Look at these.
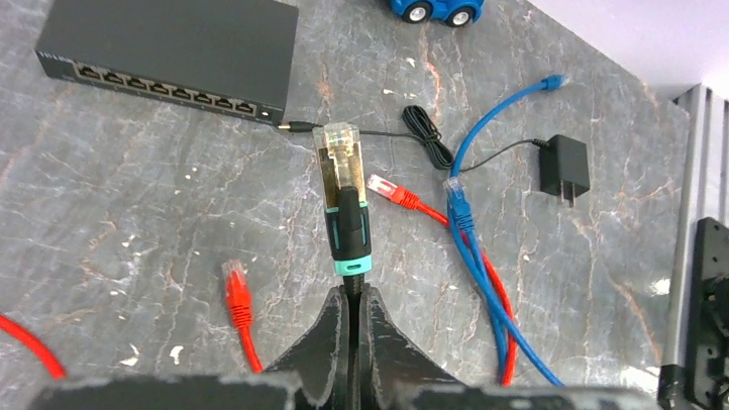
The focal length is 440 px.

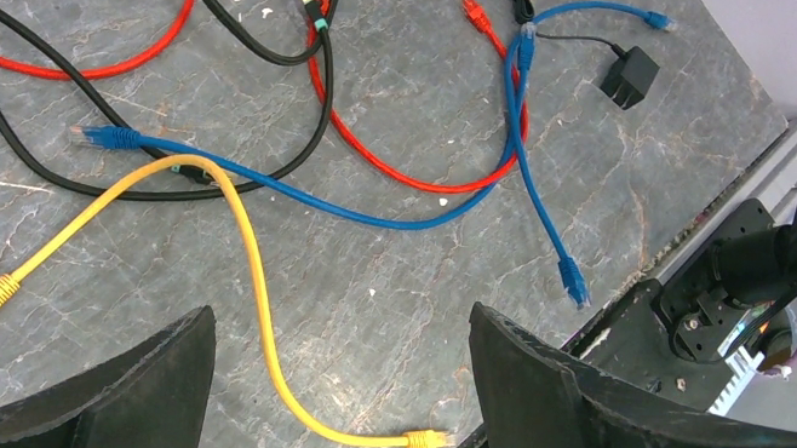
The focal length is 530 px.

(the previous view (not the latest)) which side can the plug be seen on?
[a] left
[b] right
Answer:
b
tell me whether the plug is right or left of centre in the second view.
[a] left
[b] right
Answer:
b
